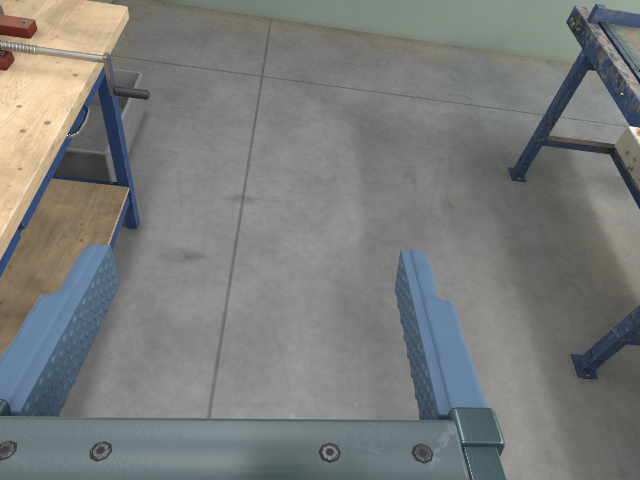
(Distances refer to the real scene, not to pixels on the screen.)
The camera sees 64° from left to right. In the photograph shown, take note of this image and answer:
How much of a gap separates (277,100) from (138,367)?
5.471 feet

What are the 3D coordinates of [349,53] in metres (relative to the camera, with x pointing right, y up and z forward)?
(0.188, 1.188, 3.261)

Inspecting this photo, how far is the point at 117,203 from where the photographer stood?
6.100ft

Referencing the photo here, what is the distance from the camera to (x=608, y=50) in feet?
6.643

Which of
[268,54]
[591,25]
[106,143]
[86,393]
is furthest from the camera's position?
[268,54]

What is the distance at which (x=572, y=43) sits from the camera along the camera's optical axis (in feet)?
11.534

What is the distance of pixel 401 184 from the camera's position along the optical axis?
8.286ft

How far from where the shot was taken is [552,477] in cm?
169.6

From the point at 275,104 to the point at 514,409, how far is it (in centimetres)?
190.5

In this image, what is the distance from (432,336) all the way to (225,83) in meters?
2.897

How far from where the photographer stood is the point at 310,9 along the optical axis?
3.360 meters

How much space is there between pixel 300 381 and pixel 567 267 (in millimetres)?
1361

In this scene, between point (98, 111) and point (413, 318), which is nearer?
point (413, 318)

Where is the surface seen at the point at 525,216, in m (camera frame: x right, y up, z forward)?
(1.007, 0.115, 2.508)

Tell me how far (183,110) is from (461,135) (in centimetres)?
151.6

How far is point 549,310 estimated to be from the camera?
7.053 feet

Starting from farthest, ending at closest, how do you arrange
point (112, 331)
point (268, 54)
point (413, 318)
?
1. point (268, 54)
2. point (112, 331)
3. point (413, 318)

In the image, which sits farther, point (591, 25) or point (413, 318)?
point (591, 25)

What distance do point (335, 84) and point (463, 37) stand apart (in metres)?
1.114

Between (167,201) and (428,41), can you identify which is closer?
(167,201)

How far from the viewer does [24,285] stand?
1.591 meters

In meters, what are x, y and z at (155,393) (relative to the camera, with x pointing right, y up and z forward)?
(-0.540, -0.504, 1.682)

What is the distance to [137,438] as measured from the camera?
115 millimetres
